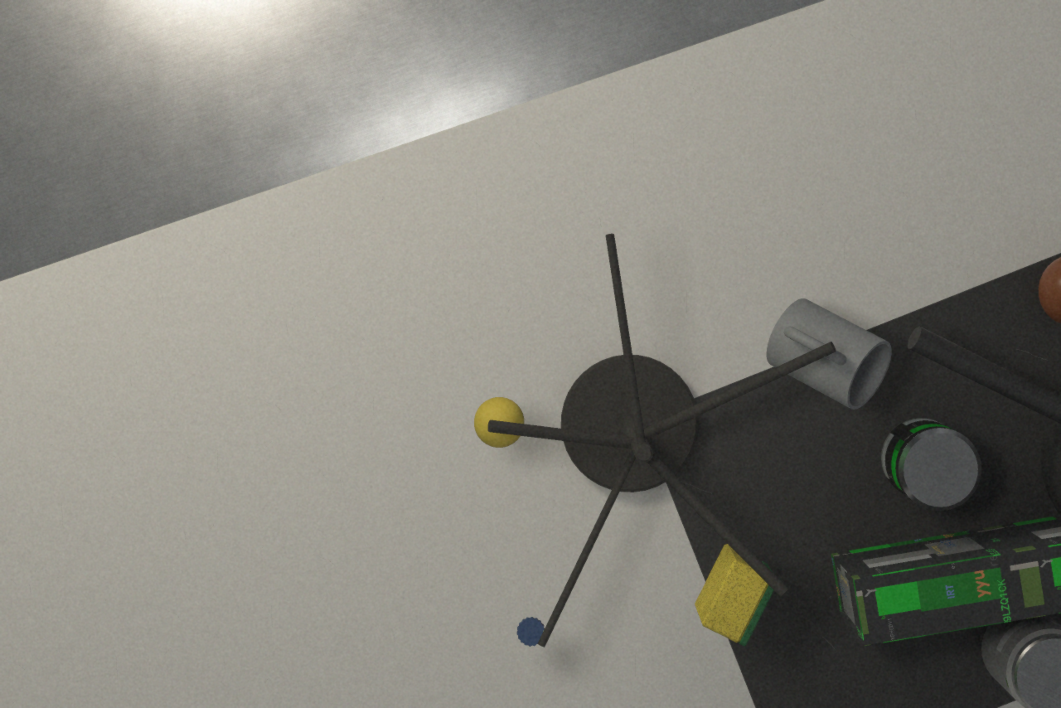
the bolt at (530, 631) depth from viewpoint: 1.94 m.
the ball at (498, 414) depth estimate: 1.92 m.
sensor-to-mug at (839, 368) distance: 1.98 m.
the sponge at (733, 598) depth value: 1.89 m.
